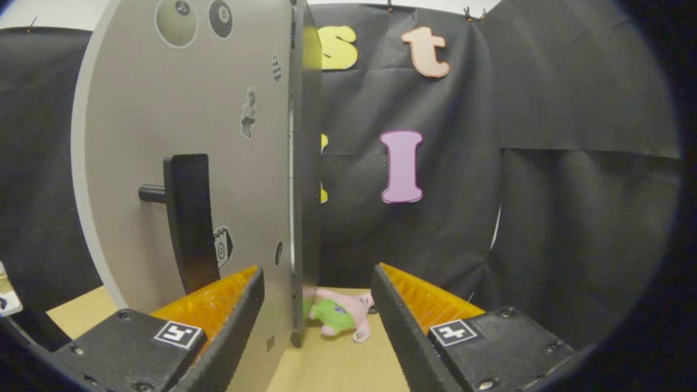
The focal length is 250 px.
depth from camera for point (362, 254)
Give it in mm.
Approx. 989 mm.

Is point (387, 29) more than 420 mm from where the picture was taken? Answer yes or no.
Yes.

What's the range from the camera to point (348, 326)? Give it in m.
Approx. 0.633 m.

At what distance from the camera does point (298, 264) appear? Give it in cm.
Approx. 48.7 cm.

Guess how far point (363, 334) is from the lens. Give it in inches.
Approx. 24.9 in.

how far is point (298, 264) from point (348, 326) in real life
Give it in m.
Approx. 0.332 m.

